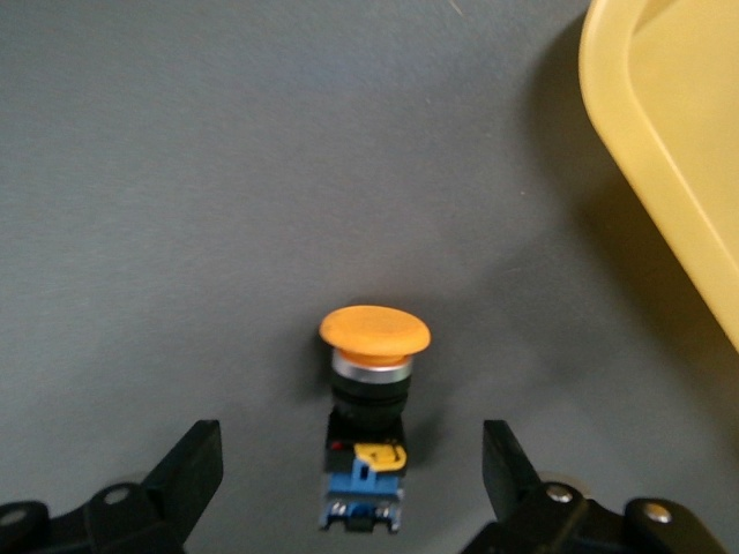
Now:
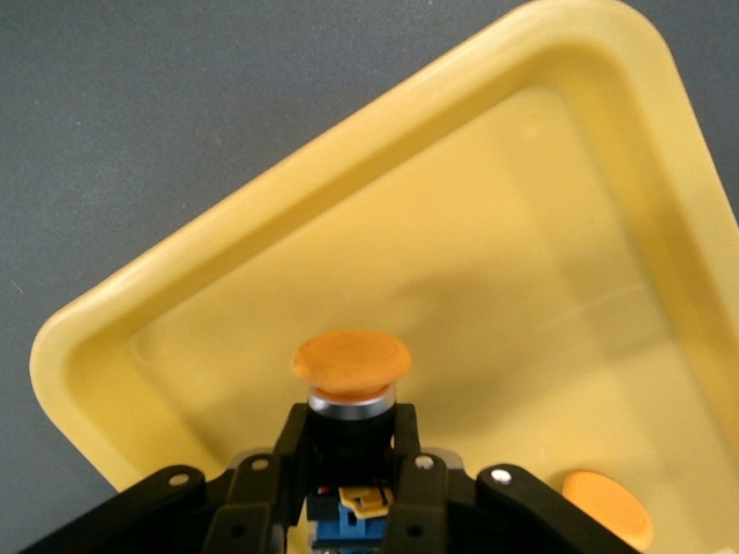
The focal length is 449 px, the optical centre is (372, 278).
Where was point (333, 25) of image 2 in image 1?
out of view
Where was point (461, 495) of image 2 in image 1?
on the gripper
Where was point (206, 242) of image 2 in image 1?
out of view
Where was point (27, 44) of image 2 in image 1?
out of view
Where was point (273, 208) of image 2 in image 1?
out of view
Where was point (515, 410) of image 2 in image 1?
out of view
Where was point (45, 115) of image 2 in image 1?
out of view
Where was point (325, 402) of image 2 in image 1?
moved
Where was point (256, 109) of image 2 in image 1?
out of view
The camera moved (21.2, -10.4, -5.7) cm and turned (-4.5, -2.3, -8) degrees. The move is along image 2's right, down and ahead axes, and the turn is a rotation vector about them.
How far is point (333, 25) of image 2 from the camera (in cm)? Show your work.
Match in image 1: out of view, so can't triangulate
Depth ~ 16.6 cm
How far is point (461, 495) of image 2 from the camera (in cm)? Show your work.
Match in image 1: it moves with the camera, so can't triangulate
Depth ~ 11.0 cm
